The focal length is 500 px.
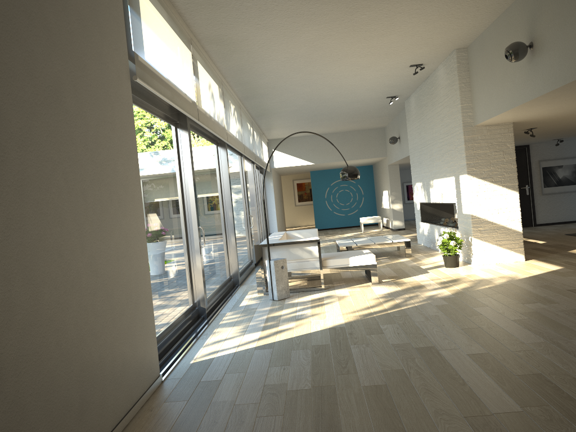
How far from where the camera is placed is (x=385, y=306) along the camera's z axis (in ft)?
16.5

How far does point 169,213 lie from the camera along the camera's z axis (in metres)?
4.77

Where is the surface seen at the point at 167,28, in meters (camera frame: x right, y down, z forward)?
(-1.06, -1.60, 4.41)

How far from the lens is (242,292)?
21.8ft

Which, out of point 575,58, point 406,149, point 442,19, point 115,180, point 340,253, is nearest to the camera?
point 115,180

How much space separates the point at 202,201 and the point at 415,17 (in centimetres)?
319

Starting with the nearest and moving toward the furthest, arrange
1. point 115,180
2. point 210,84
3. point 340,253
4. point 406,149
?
point 115,180, point 210,84, point 340,253, point 406,149

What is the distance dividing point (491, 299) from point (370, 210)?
13333 millimetres

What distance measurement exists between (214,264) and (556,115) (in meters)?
4.94

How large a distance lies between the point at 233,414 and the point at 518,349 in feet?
6.49

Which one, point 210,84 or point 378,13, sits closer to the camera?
point 378,13

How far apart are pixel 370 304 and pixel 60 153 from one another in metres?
3.69

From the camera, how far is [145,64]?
12.0 feet

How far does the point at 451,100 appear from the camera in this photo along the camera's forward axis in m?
7.37

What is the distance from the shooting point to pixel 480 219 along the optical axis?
6995 millimetres

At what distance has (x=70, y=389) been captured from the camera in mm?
2197

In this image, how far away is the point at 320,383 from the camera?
10.1 feet

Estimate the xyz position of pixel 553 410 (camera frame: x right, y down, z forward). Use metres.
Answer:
(1.30, 0.98, 2.44)

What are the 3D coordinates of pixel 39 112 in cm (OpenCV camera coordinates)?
(-108, -42, 217)

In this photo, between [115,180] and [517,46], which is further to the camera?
[517,46]

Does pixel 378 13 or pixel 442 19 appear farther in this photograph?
pixel 442 19

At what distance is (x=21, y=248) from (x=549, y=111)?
245 inches

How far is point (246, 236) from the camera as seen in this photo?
8.72 m
